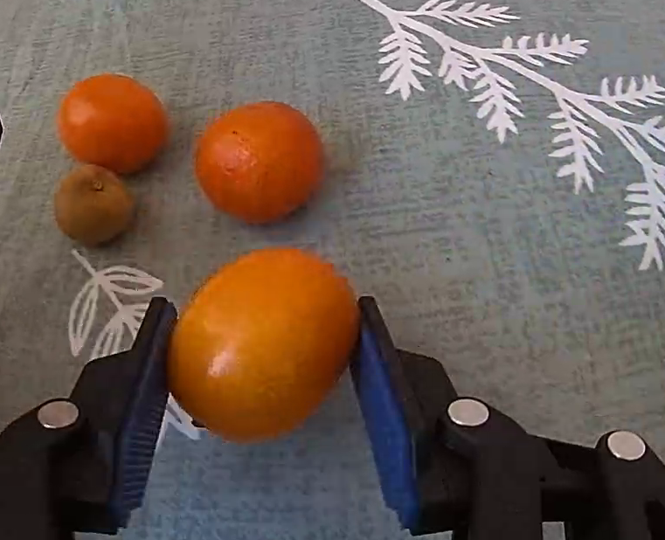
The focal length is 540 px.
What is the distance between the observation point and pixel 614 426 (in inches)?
4.93

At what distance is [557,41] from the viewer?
205 mm

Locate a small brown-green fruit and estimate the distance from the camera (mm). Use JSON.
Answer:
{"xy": [93, 203], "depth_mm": 155}

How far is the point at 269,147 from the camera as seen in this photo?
0.146 metres

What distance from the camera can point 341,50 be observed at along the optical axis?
210mm

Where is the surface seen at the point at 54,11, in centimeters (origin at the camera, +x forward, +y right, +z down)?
(25.3, -15.9, -14.6)

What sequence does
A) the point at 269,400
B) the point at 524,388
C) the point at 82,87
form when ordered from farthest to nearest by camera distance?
the point at 82,87 → the point at 524,388 → the point at 269,400

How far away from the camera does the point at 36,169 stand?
0.190m

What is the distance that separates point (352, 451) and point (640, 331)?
0.088m

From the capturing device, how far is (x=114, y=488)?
0.068 meters

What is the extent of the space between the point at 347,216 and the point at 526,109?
8.1cm

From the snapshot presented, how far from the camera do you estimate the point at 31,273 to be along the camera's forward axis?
0.538 ft

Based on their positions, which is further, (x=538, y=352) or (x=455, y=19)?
(x=455, y=19)

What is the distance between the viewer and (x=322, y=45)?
0.698 ft

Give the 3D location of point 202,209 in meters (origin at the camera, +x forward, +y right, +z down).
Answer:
(0.174, -0.043, -0.020)

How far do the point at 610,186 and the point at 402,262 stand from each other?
0.258ft

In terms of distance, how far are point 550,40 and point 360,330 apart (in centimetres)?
16.9

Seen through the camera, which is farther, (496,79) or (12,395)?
(496,79)
